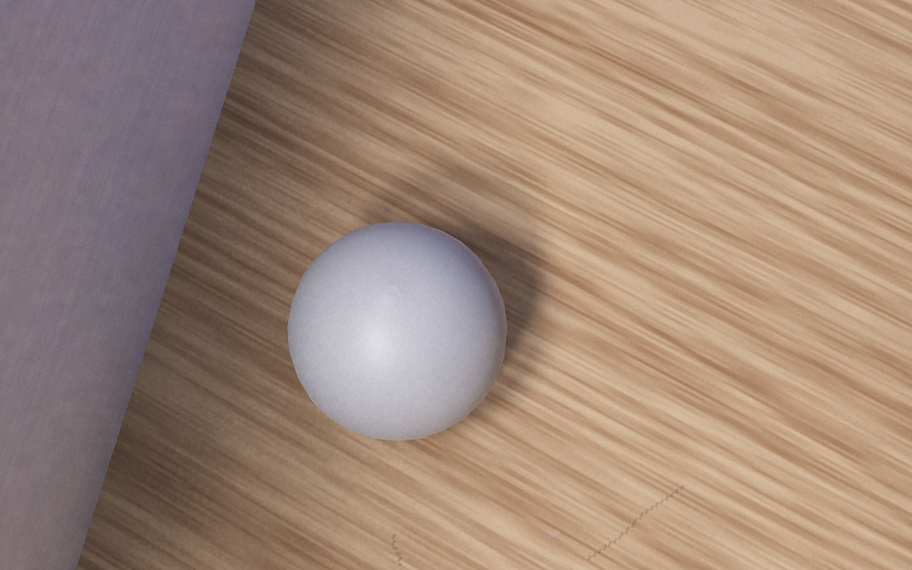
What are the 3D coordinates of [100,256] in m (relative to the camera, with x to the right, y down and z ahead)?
(-0.087, -0.007, 0.335)

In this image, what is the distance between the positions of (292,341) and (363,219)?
0.065 meters

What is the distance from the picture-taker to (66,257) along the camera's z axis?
0.314 m

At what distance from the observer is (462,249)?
1.145 feet

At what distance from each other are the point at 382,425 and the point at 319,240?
0.077m

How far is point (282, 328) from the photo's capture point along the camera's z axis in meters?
0.389

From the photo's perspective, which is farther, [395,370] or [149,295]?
[149,295]

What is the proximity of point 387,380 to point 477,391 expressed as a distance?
0.086ft

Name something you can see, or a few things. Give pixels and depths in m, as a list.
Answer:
- ball (397,331): 0.330 m

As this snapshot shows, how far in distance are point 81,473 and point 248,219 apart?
3.55 inches

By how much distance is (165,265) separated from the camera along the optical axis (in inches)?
15.35

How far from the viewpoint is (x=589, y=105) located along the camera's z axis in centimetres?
41.4

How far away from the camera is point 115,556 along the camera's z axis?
1.198 feet

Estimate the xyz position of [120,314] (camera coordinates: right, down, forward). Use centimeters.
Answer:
(-8.7, 0.8, 35.9)

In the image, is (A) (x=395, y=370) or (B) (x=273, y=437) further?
(B) (x=273, y=437)

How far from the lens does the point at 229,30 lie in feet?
1.333

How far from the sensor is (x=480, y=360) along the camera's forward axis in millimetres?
340

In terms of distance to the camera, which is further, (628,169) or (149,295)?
(628,169)
